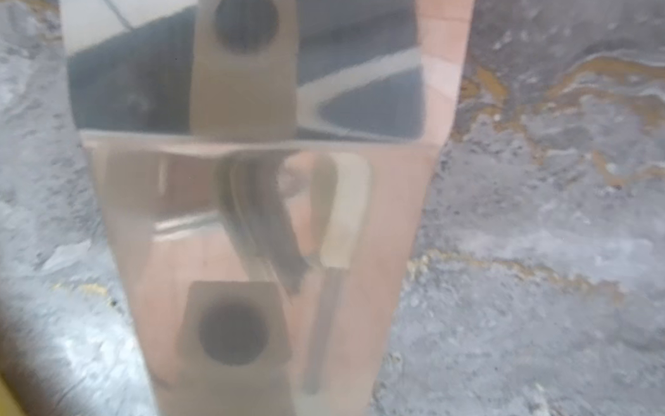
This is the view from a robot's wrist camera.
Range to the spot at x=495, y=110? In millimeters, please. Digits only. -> 115
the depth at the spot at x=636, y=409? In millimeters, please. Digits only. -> 158
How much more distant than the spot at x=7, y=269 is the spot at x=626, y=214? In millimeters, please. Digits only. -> 34
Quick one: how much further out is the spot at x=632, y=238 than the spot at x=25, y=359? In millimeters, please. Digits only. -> 28
